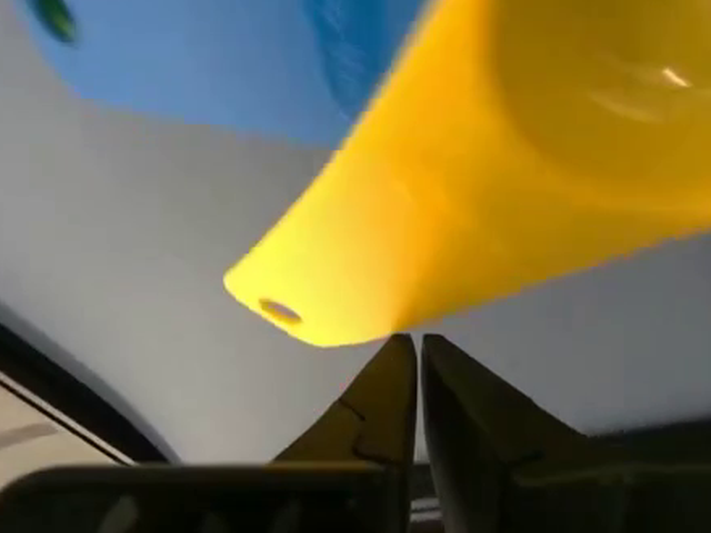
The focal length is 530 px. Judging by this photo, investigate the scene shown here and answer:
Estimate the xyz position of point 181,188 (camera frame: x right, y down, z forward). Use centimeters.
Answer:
(-5.8, -2.6, 17.6)

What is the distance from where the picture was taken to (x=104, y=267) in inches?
8.27

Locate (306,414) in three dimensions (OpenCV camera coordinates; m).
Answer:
(-0.023, 0.071, 0.251)

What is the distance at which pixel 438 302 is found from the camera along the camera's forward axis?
10.1 centimetres

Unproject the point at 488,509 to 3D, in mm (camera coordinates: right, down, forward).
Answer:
(16, 30, 63)

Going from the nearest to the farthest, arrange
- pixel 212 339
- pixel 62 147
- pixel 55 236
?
1. pixel 62 147
2. pixel 55 236
3. pixel 212 339

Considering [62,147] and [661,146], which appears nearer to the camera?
[661,146]

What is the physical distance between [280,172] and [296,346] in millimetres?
83

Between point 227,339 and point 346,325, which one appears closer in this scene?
point 346,325

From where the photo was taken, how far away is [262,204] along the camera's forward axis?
174 millimetres

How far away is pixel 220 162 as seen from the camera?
0.167 metres

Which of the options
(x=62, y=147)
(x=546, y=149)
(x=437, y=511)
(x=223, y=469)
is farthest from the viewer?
(x=437, y=511)

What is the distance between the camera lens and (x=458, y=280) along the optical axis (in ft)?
0.311

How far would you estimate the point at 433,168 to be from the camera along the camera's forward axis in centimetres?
7.8

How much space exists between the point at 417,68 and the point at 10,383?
271 mm

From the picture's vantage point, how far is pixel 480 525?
0.066 m

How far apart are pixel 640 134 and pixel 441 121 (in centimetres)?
2.7

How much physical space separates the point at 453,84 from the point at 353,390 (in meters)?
0.045

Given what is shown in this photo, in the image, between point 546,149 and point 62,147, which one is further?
point 62,147

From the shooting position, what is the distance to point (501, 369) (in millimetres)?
205

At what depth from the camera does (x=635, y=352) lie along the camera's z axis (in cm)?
18.6

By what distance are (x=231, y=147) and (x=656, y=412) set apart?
190 millimetres

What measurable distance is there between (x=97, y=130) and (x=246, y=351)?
106 millimetres
